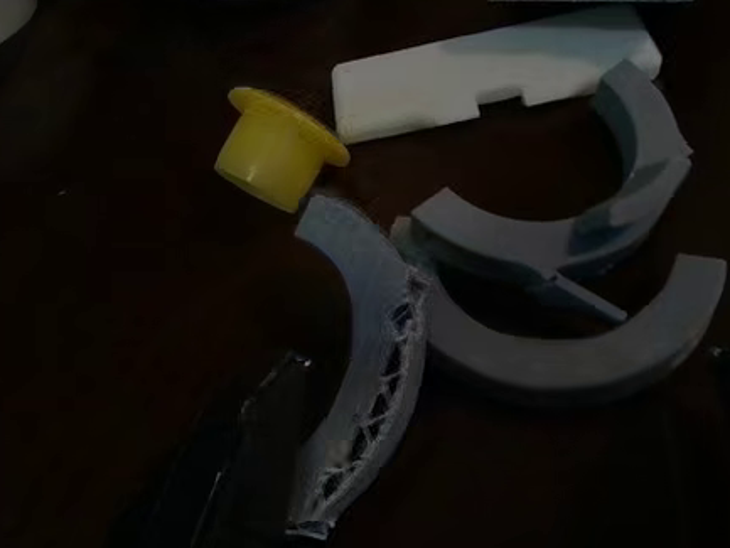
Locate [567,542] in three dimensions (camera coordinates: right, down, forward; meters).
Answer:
(0.032, 0.042, 0.104)

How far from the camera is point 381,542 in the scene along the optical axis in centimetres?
11.1

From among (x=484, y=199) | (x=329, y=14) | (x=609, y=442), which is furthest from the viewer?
(x=329, y=14)

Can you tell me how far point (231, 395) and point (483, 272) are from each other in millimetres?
61

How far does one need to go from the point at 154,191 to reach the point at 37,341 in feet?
0.15

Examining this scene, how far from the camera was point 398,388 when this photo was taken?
0.371 ft

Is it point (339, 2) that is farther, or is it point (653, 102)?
point (339, 2)

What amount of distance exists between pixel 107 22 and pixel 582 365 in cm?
19.8

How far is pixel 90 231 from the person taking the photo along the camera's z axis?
0.17m

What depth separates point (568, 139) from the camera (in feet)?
0.53

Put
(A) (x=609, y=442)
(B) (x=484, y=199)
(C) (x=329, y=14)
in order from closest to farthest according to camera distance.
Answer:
(A) (x=609, y=442)
(B) (x=484, y=199)
(C) (x=329, y=14)

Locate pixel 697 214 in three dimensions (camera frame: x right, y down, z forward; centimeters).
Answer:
(7.0, -1.2, 13.7)

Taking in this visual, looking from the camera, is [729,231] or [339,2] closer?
[729,231]

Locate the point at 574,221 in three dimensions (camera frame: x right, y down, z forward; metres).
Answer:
(0.041, -0.010, 0.130)

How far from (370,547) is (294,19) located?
0.540ft

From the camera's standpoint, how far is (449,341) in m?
0.12

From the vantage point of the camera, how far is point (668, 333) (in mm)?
112

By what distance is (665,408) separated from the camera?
0.11m

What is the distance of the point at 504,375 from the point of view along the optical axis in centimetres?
11.5

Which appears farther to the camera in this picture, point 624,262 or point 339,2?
point 339,2

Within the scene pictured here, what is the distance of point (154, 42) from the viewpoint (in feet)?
0.73

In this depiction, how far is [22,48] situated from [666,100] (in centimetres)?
20.2

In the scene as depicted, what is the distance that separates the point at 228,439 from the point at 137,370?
7.3 centimetres
